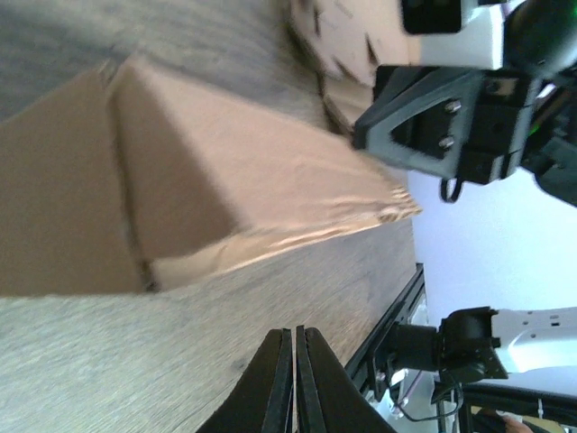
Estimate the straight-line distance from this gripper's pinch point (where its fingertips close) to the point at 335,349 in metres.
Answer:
0.304

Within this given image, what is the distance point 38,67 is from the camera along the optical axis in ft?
0.474

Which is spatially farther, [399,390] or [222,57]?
[399,390]

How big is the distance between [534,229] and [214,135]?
788mm

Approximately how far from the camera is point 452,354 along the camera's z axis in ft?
1.486

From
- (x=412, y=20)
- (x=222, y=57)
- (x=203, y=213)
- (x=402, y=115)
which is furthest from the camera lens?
(x=222, y=57)

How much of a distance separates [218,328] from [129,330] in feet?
0.214

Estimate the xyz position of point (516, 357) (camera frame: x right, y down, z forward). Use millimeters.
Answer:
(264, 163, 412)

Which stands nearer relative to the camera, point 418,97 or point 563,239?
point 418,97

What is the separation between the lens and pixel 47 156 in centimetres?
7.9

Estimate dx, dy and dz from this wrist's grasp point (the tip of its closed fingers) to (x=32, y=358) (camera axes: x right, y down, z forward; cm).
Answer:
(-10.2, 1.9, 4.1)

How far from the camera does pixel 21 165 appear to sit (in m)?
0.084

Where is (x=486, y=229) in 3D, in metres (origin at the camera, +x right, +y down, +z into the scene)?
(0.404, 0.021, 0.730)

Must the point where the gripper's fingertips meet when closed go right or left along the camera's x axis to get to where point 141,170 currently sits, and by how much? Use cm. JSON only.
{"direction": "left", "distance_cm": 3.1}

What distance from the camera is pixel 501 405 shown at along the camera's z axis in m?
0.748

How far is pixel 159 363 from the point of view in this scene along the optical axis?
7.29 inches

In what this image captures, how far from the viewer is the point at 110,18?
0.174 metres

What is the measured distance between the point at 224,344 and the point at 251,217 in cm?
18.6

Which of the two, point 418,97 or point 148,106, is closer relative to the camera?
point 148,106

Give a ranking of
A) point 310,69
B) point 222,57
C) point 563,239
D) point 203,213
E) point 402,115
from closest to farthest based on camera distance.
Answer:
point 203,213, point 402,115, point 222,57, point 310,69, point 563,239

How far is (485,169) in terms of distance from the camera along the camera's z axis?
8.51 inches

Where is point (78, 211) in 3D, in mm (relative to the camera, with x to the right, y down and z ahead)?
(-46, -2, 76)

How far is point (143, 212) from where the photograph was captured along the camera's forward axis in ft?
0.230

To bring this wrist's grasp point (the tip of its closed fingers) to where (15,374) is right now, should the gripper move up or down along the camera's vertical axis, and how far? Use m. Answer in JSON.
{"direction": "down", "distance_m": 0.023}

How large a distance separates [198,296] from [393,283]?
44.5 cm

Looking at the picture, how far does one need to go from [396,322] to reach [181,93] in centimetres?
52.6

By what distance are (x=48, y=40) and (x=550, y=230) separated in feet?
2.650
